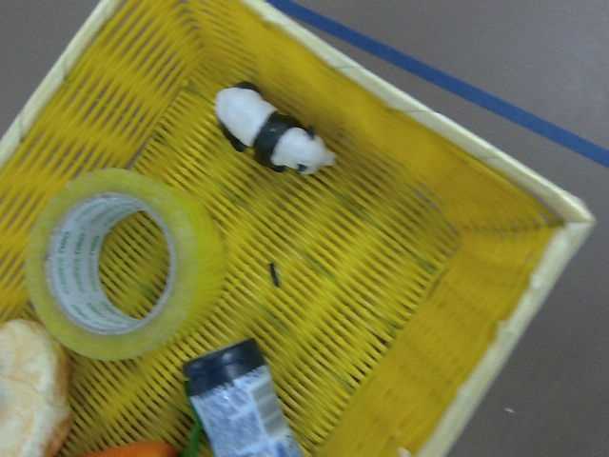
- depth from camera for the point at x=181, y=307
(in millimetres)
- 247 millimetres
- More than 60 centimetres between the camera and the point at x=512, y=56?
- no
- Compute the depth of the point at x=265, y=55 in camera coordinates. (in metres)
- 0.263 metres
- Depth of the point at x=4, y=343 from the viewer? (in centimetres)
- 27.9 centimetres
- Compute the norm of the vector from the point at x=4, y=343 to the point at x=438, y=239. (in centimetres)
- 28.3 centimetres
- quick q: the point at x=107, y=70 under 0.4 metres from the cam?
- yes
